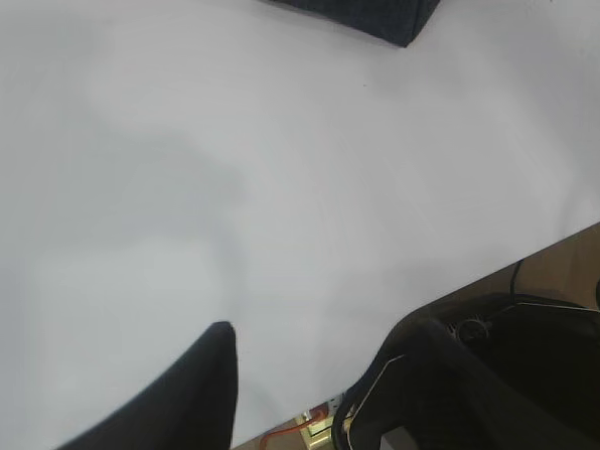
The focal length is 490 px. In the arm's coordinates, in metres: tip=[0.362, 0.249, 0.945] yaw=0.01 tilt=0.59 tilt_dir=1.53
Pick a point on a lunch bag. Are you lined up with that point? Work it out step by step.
Lunch bag: at (381, 18)
Spot straight below the gripper: (310, 342)
Gap right in the image ≈ 0.045 m
Gap up in the image ≈ 0.213 m
Image right, in the arm's axes = (cos(yaw), sin(yaw)) = (cos(0.01), sin(0.01)) = (1.000, 0.010)
Image up, in the arm's axes = (-sin(yaw), cos(yaw)) = (-0.010, 1.000)
Move = gap right * image right + gap up * image up = 0.045 * (1.000, 0.010) + 0.213 * (-0.010, 1.000) = (0.043, 0.213) m
Target = tip + move = (0.362, 0.249) + (0.043, 0.213) = (0.405, 0.462) m
Distance to move = sqrt(0.043^2 + 0.213^2) = 0.217 m
Lined up (within 0.02 m)? 0.217 >= 0.02, so no
